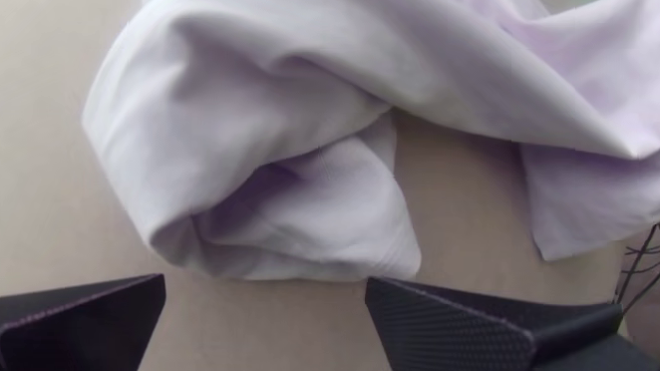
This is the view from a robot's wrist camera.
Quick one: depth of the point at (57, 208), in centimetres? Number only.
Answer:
13.0
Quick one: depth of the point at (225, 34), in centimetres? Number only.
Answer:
9.9
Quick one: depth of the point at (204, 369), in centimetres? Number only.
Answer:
14.7
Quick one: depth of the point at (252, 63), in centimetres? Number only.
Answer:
10.9
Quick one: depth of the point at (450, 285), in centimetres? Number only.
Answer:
20.7
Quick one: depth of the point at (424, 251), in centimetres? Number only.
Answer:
20.2
